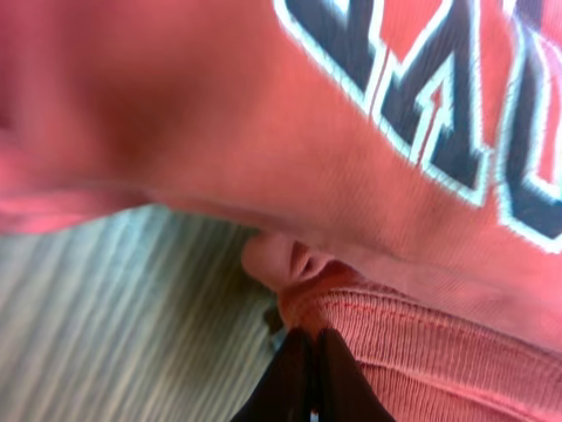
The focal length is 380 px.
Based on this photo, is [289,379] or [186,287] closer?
[289,379]

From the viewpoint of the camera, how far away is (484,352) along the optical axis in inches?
3.79

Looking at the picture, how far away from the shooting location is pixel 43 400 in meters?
0.118

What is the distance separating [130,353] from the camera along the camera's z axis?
11.7cm

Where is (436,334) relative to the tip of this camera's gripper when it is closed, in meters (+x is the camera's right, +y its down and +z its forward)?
(0.033, -0.002, 0.003)

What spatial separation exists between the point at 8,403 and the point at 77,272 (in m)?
0.045

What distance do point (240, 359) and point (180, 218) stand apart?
0.157 feet

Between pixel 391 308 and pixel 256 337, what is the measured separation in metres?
0.045

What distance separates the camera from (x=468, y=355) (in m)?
0.097

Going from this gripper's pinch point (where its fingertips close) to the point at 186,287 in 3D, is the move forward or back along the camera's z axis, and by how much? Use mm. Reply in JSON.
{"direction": "forward", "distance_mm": 21}

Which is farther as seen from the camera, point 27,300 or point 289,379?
point 27,300

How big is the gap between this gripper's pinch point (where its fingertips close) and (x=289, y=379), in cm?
2.9

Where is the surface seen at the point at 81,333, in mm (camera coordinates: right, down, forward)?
(-58, 36, 115)

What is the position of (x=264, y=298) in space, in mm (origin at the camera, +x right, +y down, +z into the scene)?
(-5, 27, 119)

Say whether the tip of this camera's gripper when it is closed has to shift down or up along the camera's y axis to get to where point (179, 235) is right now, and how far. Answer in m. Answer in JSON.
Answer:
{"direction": "up", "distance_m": 0.028}

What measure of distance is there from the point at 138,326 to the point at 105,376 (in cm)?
1.9

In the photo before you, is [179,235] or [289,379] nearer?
[289,379]

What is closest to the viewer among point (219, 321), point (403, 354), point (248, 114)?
point (248, 114)

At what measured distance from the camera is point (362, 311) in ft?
0.323

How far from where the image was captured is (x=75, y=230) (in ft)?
0.363

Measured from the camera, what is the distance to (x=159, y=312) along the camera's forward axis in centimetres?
11.6

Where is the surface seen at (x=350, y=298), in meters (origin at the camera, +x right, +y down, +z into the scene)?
(0.019, 0.023, 0.099)

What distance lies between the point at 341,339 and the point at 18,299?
0.302ft

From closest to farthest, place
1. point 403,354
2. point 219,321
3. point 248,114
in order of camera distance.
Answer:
point 248,114 → point 403,354 → point 219,321

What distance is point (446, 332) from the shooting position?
97mm

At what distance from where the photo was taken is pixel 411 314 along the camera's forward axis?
98 millimetres
